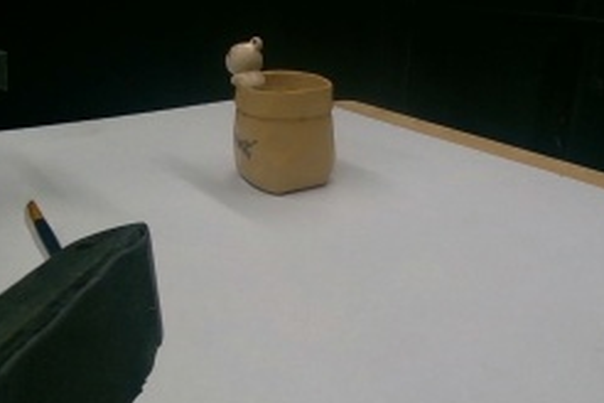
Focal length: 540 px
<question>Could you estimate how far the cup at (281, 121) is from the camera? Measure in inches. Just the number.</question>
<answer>14.7</answer>
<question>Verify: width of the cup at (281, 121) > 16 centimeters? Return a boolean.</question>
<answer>false</answer>
